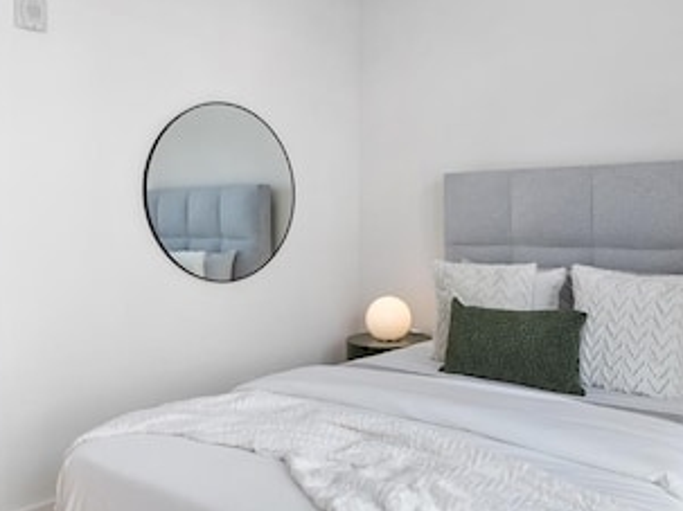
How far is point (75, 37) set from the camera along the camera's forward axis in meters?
2.86

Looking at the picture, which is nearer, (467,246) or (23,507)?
(23,507)

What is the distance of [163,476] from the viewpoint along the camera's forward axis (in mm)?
1770

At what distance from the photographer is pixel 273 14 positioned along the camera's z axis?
12.0ft

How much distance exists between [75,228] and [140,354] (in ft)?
2.13

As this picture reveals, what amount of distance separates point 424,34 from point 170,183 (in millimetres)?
1724

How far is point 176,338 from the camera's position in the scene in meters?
3.30

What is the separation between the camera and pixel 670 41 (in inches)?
112

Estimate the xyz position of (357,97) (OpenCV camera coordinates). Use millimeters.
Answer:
(112, -1016, 4190)

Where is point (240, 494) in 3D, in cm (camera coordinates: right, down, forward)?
(-23, 56, 163)

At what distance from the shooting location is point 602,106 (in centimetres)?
309

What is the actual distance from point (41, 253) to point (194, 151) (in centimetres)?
85

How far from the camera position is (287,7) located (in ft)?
12.2

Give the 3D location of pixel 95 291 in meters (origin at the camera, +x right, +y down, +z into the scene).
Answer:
(-1.05, 0.14, 3.00)

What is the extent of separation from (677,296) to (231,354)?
2182 mm

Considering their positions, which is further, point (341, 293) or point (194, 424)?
point (341, 293)

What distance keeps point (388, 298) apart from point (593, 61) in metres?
1.69

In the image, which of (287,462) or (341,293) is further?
(341,293)

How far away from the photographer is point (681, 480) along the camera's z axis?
1.57m

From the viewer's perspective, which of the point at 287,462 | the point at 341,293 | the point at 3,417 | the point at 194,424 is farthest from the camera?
the point at 341,293

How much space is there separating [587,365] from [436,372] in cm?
60

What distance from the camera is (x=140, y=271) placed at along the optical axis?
10.4ft

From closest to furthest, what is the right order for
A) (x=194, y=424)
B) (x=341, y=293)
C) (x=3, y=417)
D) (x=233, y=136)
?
(x=194, y=424) → (x=3, y=417) → (x=233, y=136) → (x=341, y=293)
